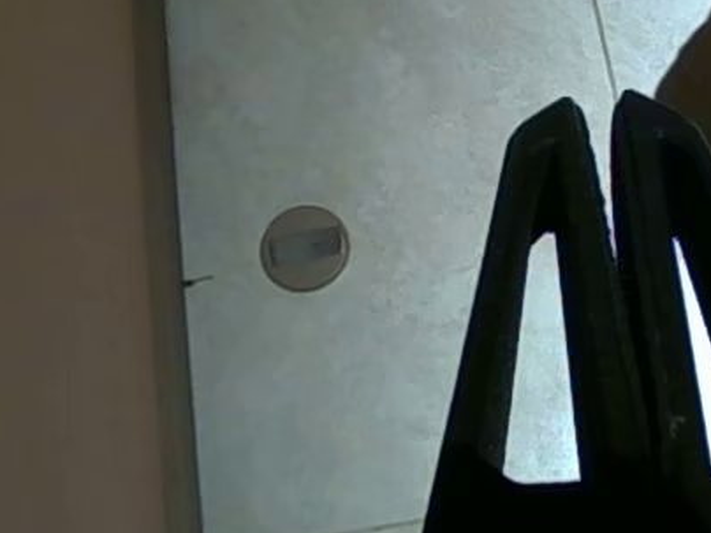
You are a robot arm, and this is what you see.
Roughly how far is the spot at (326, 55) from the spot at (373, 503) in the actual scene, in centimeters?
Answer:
30.6 centimeters.
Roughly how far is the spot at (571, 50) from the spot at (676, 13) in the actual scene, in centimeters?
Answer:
7.9 centimeters.
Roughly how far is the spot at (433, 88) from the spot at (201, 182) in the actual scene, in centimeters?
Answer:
16.9 centimeters.
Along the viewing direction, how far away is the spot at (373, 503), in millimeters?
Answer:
707 millimeters.
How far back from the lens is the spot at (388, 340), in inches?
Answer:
28.9 inches.
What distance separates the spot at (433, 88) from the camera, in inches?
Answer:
30.6 inches.
